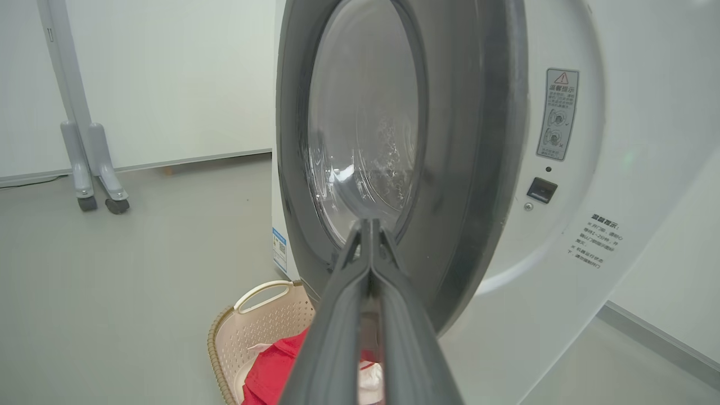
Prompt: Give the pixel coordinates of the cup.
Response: can't see any cup

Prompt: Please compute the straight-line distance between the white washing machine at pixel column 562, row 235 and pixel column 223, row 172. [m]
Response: 1.281

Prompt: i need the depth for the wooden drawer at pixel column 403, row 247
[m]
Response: can't see any wooden drawer

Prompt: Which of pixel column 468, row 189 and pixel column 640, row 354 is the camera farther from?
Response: pixel column 640, row 354

